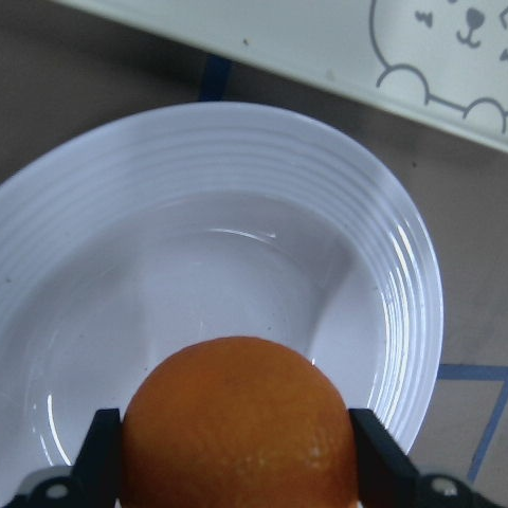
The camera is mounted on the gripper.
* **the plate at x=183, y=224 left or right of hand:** Left
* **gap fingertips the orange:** 3.0 cm
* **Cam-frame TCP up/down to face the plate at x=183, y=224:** Up
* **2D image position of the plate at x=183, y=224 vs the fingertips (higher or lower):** Higher
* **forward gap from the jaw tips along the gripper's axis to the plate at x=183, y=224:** 2.5 cm
